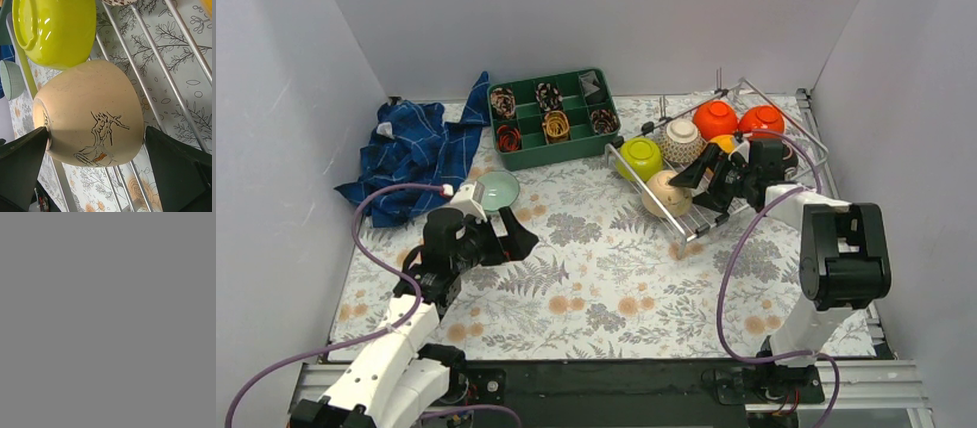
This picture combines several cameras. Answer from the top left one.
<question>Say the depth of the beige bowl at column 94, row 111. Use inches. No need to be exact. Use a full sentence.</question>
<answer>Along the camera's viewing axis, the beige bowl at column 94, row 111 is 5 in out.</answer>
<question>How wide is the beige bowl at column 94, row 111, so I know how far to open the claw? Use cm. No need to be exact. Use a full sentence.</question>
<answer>Measured across, the beige bowl at column 94, row 111 comes to 8 cm.</answer>
